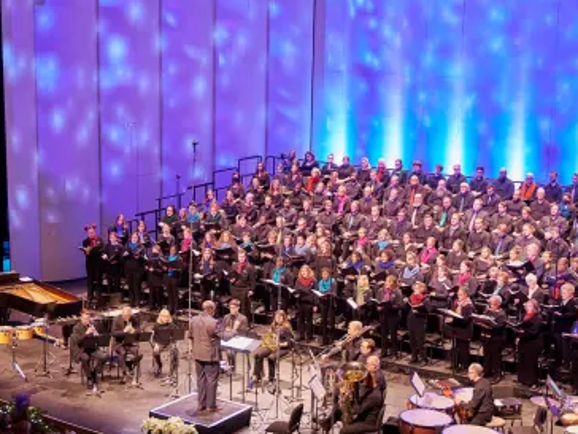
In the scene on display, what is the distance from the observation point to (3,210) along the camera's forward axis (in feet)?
62.3

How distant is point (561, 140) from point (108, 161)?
9.10 meters

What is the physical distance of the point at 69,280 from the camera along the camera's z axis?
19.6m

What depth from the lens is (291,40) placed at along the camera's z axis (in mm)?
24533

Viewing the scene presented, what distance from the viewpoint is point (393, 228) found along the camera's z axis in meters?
17.5

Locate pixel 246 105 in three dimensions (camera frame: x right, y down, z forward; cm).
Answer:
(-92, -241, 2375)

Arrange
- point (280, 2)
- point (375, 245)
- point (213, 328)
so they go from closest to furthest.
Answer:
point (213, 328) < point (375, 245) < point (280, 2)

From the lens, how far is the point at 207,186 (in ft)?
74.1

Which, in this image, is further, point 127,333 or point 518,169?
point 518,169

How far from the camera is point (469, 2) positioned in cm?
2311

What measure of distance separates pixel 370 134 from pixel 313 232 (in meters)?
7.76

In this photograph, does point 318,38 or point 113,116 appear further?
point 318,38

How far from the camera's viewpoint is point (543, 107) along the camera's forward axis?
2242 centimetres

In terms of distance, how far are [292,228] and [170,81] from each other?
518 cm

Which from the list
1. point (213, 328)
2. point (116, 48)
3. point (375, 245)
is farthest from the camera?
point (116, 48)

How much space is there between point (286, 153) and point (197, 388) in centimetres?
1247

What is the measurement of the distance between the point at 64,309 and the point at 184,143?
25.3ft

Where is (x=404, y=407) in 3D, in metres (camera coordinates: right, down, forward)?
(1.41, 2.33, 13.25)

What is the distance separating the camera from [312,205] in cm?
1953

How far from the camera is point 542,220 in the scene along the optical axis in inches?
688

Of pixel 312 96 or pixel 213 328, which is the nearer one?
pixel 213 328

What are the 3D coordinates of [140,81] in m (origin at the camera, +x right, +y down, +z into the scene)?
(-2.83, -2.57, 20.86)

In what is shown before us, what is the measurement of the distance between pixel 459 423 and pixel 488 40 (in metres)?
13.4
